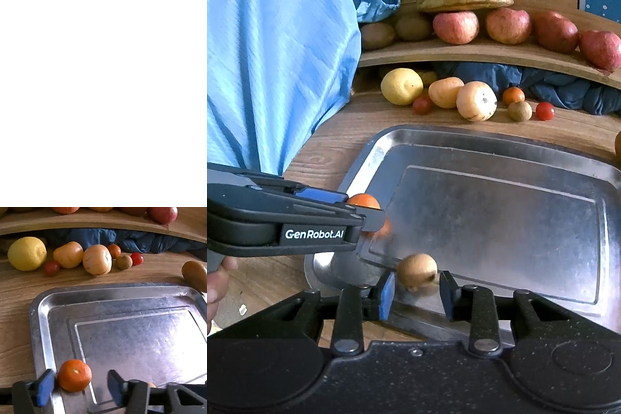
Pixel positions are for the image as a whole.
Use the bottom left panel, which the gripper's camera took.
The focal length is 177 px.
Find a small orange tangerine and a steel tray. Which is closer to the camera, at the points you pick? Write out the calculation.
Small orange tangerine: at (74, 375), depth: about 15.6 cm
Steel tray: at (40, 313), depth: about 20.5 cm
Depths: 15.6 < 20.5
Closer to the camera: small orange tangerine
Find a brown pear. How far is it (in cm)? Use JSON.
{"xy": [197, 280], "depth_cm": 26.7}
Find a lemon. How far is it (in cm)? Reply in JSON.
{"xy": [26, 253], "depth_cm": 22.4}
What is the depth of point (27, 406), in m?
0.077
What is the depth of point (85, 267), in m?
0.252
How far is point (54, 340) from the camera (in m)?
0.200
